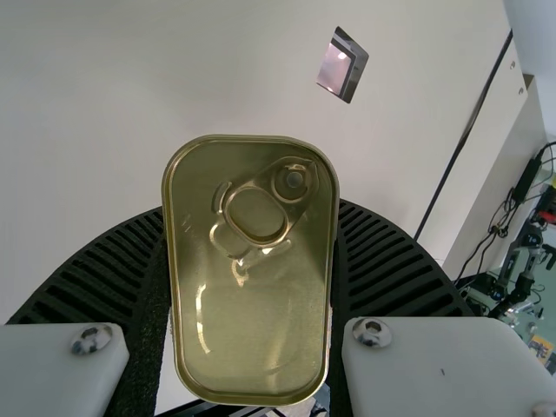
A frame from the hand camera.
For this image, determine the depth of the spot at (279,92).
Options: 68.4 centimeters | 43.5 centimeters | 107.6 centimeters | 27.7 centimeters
27.7 centimeters

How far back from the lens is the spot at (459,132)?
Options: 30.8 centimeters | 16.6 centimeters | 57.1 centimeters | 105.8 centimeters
57.1 centimeters

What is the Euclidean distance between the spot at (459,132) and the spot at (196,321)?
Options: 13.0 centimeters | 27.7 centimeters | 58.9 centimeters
58.9 centimeters

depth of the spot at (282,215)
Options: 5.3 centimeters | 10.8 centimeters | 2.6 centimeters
10.8 centimeters

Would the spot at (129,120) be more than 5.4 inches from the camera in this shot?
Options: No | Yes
Yes

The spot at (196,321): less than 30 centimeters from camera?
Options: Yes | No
Yes

